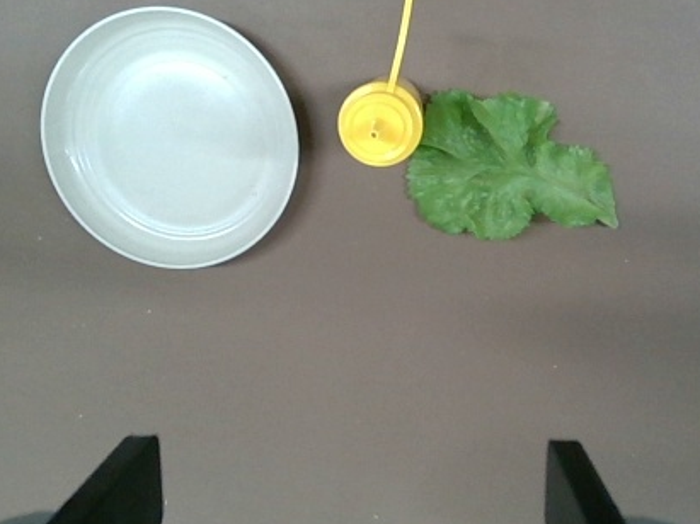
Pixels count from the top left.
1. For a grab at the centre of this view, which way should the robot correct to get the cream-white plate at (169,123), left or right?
Left.
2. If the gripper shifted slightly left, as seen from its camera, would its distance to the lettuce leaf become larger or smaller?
Larger.
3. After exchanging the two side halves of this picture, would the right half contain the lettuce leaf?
No.
